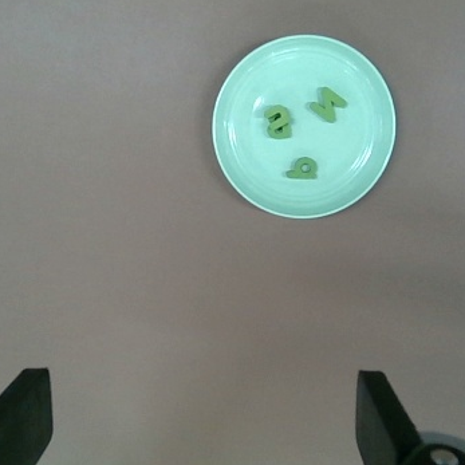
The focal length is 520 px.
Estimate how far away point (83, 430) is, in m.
0.681
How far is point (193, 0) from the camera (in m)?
0.576
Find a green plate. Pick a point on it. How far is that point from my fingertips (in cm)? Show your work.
Where the fingertips would meet: at (203, 400), depth ≈ 16.4 cm
Green plate: at (272, 127), depth ≈ 58.0 cm
Forward = object depth − fingertip depth = 58.0 − 16.4 = 41.6 cm
Right of the fingertips ≈ 5.1 cm
Down from the fingertips ≈ -14.7 cm
Distance = √(forward² + right² + down²) = √(41.6² + 5.1² + (-14.7)²) = 44.4 cm
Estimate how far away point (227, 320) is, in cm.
64.2
